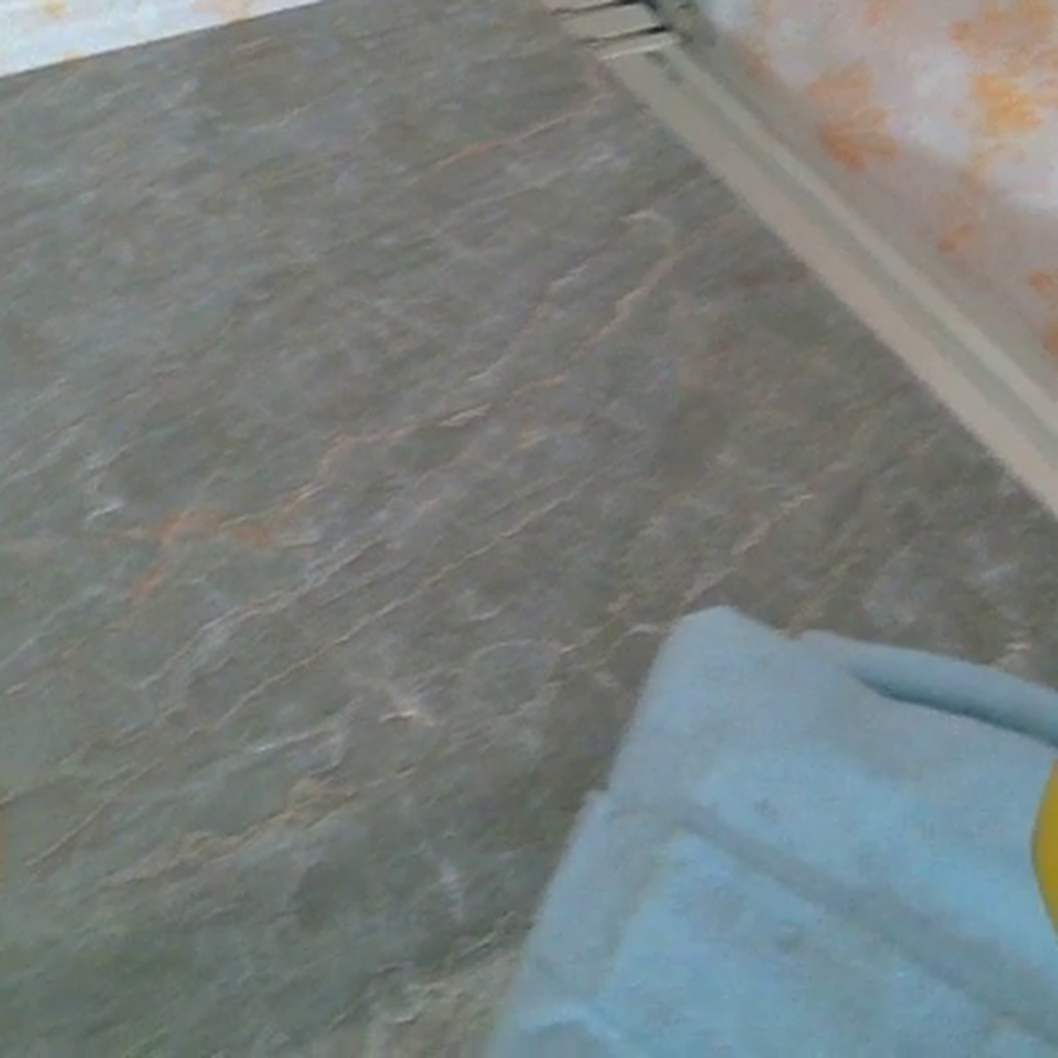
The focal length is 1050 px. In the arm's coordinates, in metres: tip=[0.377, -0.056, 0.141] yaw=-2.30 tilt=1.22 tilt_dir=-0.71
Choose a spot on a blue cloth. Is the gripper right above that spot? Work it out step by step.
Blue cloth: pixel (850, 845)
Where the gripper would land: (546, 1036)
Gap right in the picture: about 0.048 m
Gap up in the picture: about 0.023 m
Picture right, in the arm's axes = (cos(yaw), sin(yaw)) = (cos(-2.30), sin(-2.30)) = (-0.666, -0.746)
Picture up, in the arm's axes = (-sin(yaw), cos(yaw)) = (0.746, -0.666)
Move = gap right * picture right + gap up * picture up = 0.048 * (-0.666, -0.746) + 0.023 * (0.746, -0.666) = (-0.015, -0.051) m
Goal = tip + move = (0.377, -0.056) + (-0.015, -0.051) = (0.362, -0.107) m
Length of the move = sqrt((-0.015)^2 + (-0.051)^2) = 0.053 m
Lined up (within 0.02 m)? 0.053 >= 0.02, so no
